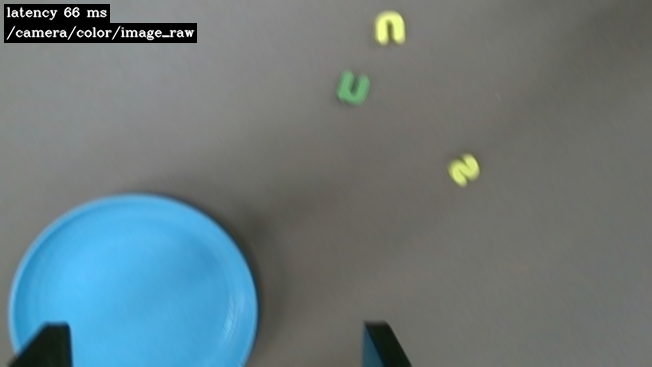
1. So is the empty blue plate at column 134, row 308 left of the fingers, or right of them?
Left.
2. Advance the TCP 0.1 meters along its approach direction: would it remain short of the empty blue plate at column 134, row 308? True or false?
True.
